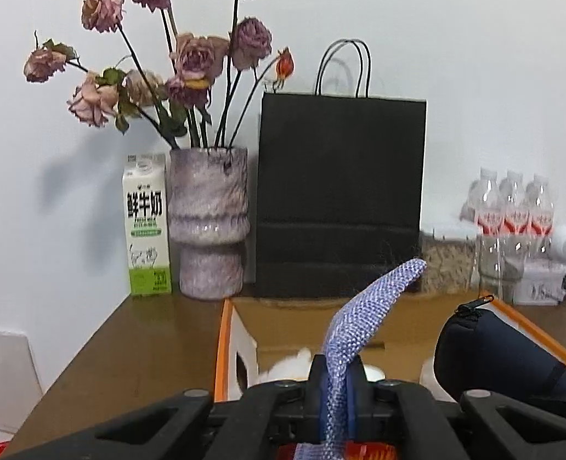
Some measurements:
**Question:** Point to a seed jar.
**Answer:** not in this picture

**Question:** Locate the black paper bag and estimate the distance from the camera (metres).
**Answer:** x=338, y=194, 0.626 meters

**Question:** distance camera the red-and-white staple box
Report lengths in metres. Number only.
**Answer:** not in frame

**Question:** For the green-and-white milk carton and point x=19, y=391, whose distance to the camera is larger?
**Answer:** point x=19, y=391

